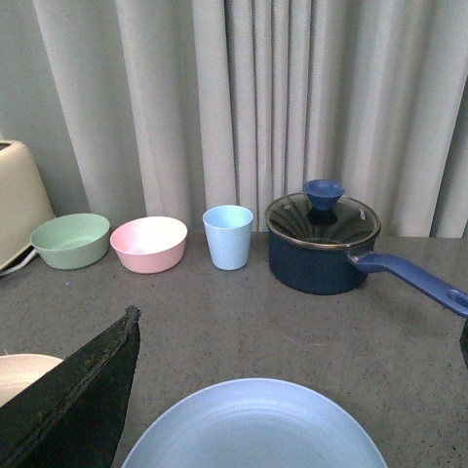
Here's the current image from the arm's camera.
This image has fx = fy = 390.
- What two moves in the plane at right angles to the fingers would put the TCP in line with the light blue plate @ 256,429?
- 0.7 inches to the left, then 10.6 inches down
- What is the forward (approach-axis) distance from the jaw tips to the light blue plate @ 256,429?
- approx. 5.9 inches
